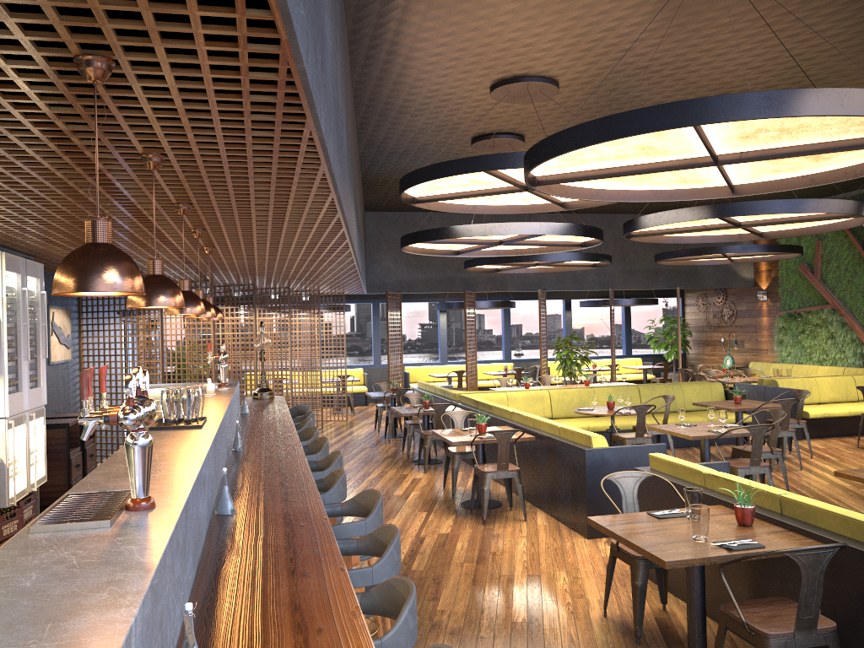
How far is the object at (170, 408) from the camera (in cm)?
409.8
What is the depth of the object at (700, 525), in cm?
390.8
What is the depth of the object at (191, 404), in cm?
411.1
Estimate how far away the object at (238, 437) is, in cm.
517.6
